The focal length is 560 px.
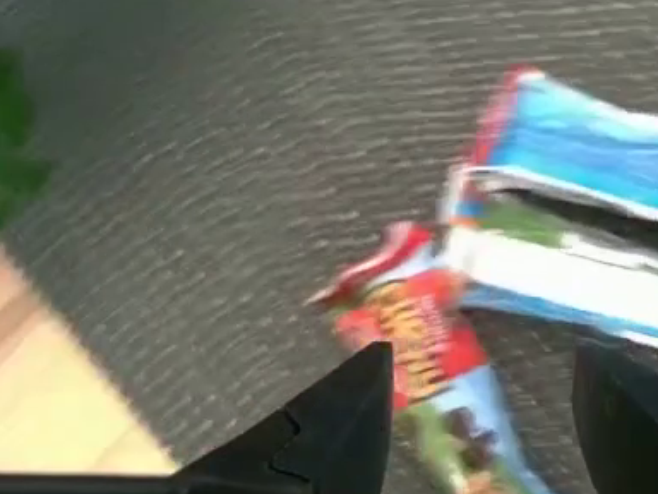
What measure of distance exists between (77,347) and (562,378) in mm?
150

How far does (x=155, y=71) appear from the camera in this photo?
195 mm

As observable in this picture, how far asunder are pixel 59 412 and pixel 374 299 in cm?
10.4

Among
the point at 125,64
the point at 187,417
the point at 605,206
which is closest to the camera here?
the point at 605,206

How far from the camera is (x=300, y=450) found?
6.4 cm

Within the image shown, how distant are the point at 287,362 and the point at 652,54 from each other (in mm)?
151

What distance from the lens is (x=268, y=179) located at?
181 millimetres

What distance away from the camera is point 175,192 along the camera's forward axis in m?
0.186

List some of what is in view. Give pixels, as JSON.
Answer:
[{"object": "red-and-blue bar", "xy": [434, 366]}]

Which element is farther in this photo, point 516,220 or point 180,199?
point 180,199

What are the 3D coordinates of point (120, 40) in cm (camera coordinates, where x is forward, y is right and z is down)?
(20.0, -6.8, -6.9)

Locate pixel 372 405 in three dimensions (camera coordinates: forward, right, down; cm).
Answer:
(8.2, 0.7, 2.4)

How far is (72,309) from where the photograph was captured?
7.32 inches

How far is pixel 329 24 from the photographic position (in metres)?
0.187

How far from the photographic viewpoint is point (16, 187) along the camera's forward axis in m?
0.195

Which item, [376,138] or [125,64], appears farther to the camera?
[125,64]

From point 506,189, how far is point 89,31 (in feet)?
0.489

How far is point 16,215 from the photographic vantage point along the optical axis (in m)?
0.195
